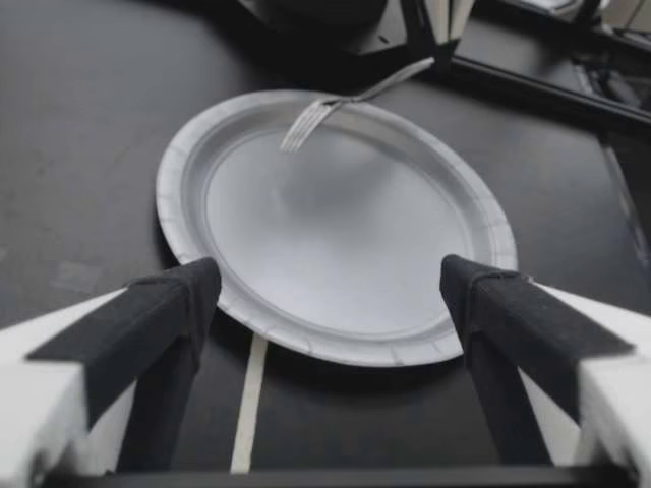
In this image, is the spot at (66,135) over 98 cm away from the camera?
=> No.
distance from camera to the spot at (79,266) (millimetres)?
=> About 366 mm from the camera.
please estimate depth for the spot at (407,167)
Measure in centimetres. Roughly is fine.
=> About 51 cm.
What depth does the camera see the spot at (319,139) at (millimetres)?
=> Somewhere near 497 mm.
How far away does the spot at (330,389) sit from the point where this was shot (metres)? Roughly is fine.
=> About 0.36 m.
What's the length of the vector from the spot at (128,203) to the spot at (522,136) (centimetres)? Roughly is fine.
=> It comes to 36 cm.
